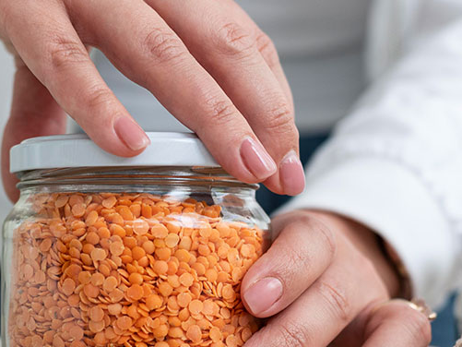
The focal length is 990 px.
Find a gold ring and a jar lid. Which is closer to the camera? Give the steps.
Gold ring: at (419, 306), depth: about 37.6 cm
Jar lid: at (100, 158), depth: about 29.8 cm
Depths: 29.8 < 37.6
Closer: jar lid
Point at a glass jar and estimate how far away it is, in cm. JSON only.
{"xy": [125, 266], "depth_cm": 29.7}
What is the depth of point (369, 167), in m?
0.50
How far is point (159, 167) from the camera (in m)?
0.30
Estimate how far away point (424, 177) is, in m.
0.51
